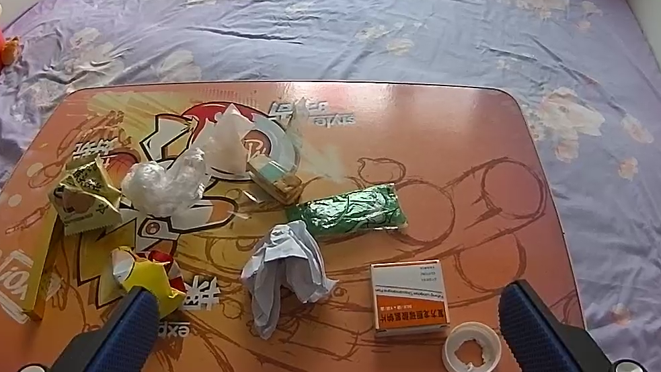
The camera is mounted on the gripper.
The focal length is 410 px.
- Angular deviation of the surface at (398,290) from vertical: 89°
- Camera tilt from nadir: 40°
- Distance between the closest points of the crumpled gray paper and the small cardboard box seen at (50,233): 17.7 cm
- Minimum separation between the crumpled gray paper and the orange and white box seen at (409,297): 2.6 cm
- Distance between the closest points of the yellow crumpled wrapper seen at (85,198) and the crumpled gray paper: 12.5 cm
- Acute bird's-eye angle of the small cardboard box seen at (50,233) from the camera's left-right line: 80°
